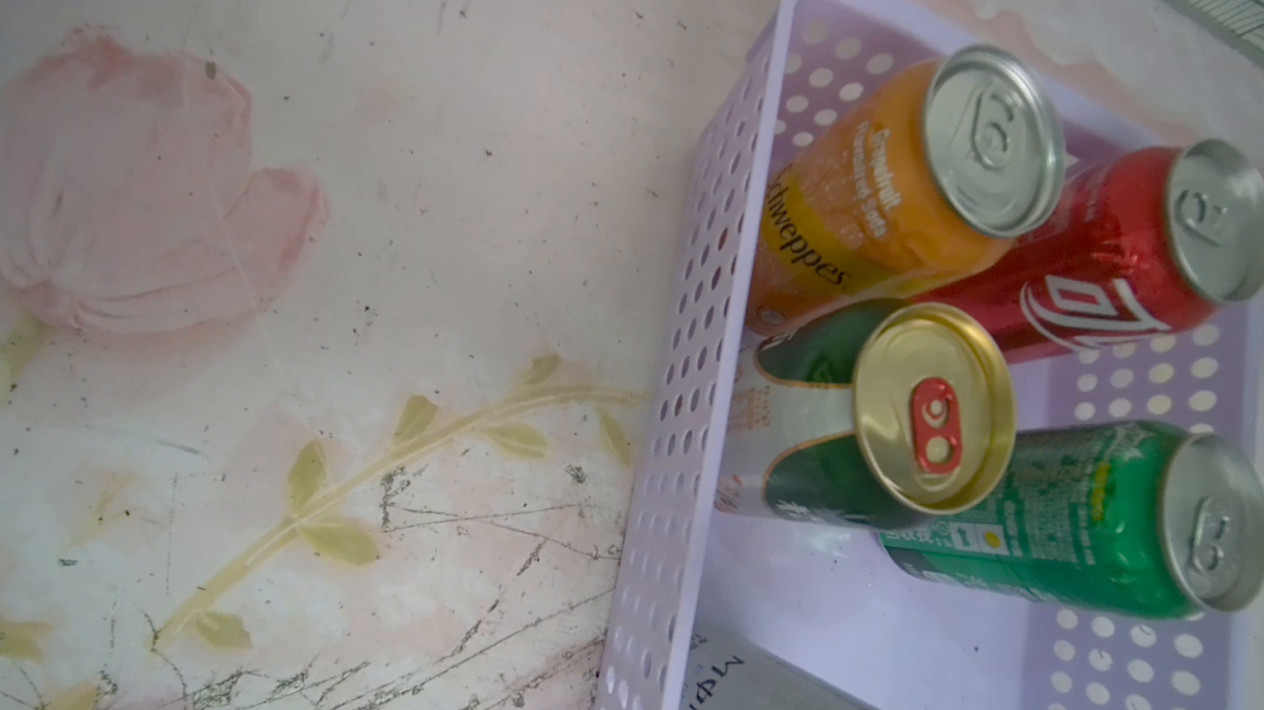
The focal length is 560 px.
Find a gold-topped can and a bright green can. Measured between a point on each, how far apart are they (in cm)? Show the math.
Gold-topped can: pixel (868, 434), depth ≈ 14.7 cm
Bright green can: pixel (1127, 520), depth ≈ 17.8 cm
Difference in the image plane ≈ 10.3 cm
Depth difference = 17.8 − 14.7 = 3.1 cm
Distance = √(difference in the image plane² + depth difference²) = √(10.3² + 3.1²) = 10.8 cm
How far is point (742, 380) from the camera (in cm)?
19.2
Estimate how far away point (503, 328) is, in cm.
24.0
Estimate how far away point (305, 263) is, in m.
0.22
